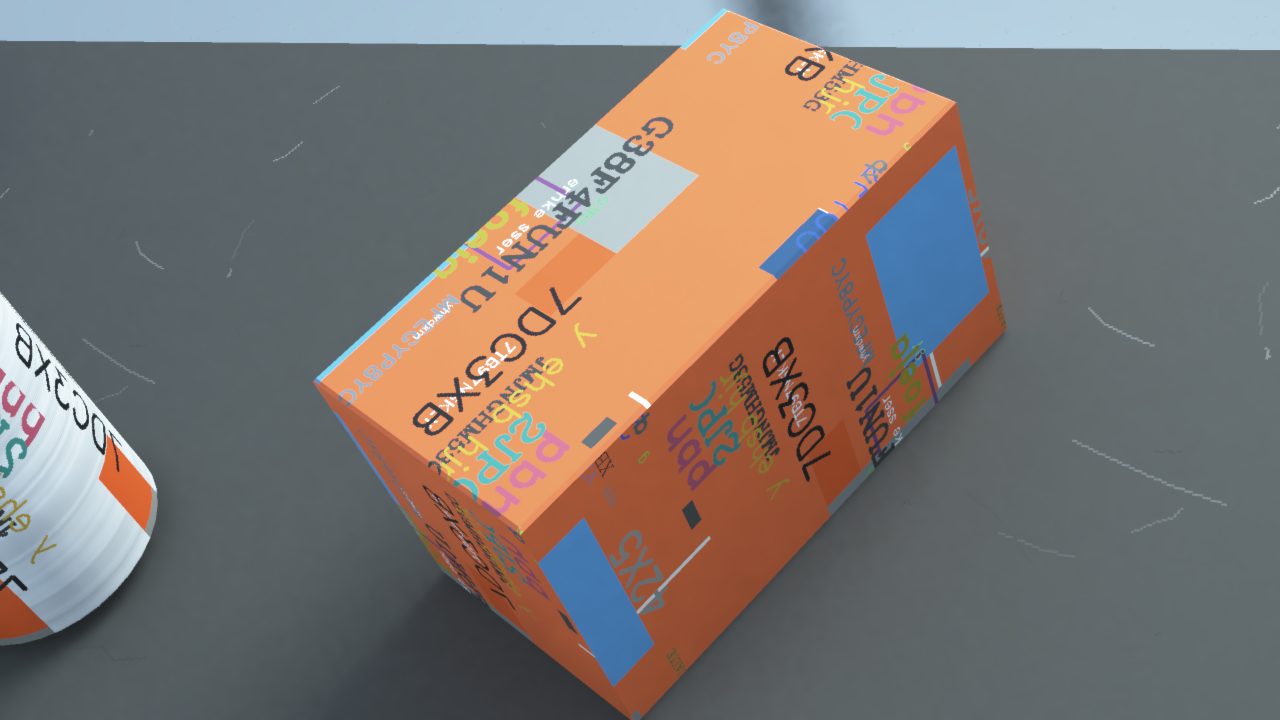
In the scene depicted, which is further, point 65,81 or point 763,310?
point 65,81

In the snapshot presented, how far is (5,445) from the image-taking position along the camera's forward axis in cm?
39.4

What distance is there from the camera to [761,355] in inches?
13.68

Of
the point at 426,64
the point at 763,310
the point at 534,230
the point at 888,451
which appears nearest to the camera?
the point at 763,310

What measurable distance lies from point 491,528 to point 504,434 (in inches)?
0.70

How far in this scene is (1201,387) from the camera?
383mm

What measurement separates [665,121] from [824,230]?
0.170 ft

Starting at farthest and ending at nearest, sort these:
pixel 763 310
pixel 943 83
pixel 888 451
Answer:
1. pixel 943 83
2. pixel 888 451
3. pixel 763 310

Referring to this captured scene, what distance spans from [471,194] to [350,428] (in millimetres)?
142

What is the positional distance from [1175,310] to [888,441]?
0.233 ft

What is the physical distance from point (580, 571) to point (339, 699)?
91 mm

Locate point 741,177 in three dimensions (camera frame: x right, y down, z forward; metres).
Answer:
(0.020, -0.037, 0.361)

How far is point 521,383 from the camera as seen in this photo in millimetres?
342

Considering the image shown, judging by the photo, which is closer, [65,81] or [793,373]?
[793,373]

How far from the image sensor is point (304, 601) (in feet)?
1.376

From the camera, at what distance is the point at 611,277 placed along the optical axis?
0.353m

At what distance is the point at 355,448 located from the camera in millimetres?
446

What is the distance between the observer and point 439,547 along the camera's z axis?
0.392 m

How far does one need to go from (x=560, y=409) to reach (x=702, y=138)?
7.2 centimetres

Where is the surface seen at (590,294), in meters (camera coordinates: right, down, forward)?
(-0.010, -0.013, 0.352)

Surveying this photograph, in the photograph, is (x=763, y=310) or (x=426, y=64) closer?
(x=763, y=310)

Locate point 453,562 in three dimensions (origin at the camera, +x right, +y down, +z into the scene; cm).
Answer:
(-4.1, 4.4, 39.3)

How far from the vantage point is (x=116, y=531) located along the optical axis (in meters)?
0.428
